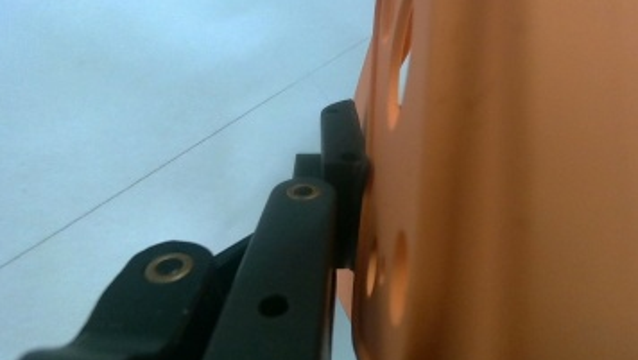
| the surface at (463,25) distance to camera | 51mm |
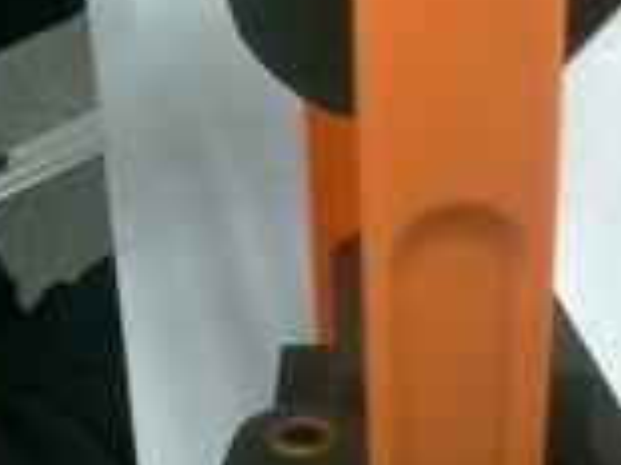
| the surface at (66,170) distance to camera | 1288mm |
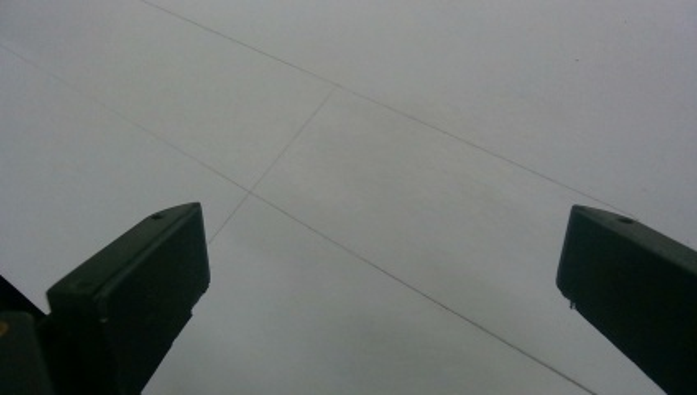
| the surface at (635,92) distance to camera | 222mm |
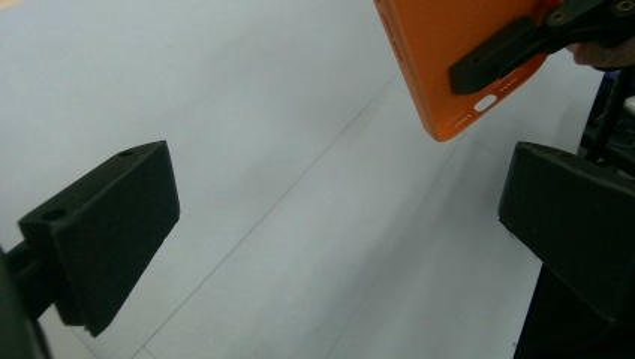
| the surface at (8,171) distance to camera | 220mm |
